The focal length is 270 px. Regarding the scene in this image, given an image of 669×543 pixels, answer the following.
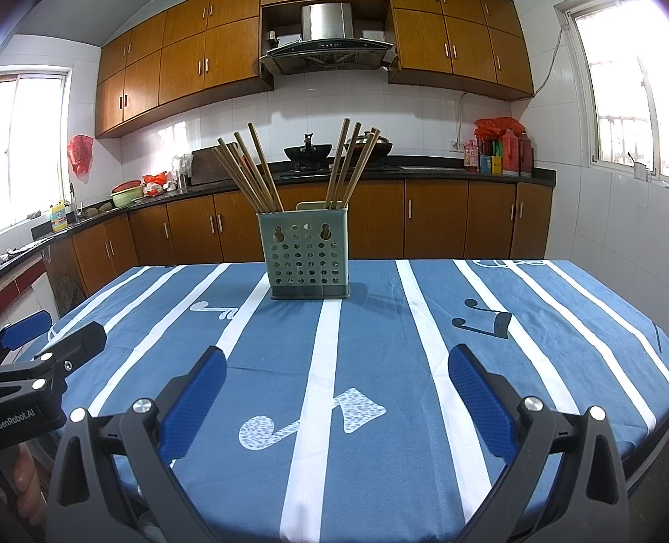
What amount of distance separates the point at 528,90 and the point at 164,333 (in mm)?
2465

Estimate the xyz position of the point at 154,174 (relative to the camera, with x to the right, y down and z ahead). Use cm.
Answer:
(-162.5, -87.6, 192.6)

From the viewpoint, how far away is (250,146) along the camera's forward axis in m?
1.89

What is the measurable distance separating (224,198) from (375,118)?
1252 millimetres

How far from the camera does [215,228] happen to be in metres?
1.55

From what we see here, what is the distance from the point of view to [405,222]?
1.54m

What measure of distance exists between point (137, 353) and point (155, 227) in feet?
5.34

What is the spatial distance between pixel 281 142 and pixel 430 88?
1.27 meters

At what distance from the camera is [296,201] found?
4.913ft

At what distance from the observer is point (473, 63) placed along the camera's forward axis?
126.6 cm

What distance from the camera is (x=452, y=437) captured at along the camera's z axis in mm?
183

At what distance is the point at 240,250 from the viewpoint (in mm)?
1613

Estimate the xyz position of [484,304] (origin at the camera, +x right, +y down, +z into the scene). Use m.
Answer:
(0.238, 0.051, 0.379)

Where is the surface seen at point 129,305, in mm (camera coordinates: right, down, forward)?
(-406, 67, 418)

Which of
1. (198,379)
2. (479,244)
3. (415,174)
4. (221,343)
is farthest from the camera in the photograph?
(479,244)

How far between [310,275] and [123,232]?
1.81 metres

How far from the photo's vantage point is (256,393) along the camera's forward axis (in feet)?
0.81

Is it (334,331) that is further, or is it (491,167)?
(491,167)

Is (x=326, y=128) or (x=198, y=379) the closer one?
(x=198, y=379)

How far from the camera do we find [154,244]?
1589 mm

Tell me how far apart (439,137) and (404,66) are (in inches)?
26.83

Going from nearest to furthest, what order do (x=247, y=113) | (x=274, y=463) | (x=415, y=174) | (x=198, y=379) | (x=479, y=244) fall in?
(x=198, y=379) < (x=274, y=463) < (x=415, y=174) < (x=479, y=244) < (x=247, y=113)

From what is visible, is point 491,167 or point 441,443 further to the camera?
point 491,167
